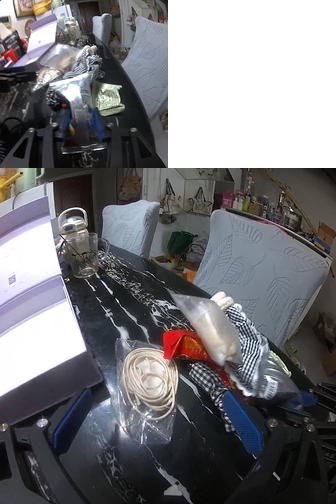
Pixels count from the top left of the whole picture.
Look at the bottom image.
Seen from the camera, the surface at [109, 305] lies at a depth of 273 millimetres.
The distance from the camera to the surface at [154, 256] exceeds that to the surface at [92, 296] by 1683 millimetres.
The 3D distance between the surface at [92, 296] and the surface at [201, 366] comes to 254 millimetres.
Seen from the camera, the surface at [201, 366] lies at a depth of 169 millimetres.
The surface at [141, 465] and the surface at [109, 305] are 256 millimetres apart.
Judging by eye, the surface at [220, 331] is 128 millimetres from the camera.
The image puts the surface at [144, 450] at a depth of 125 millimetres.
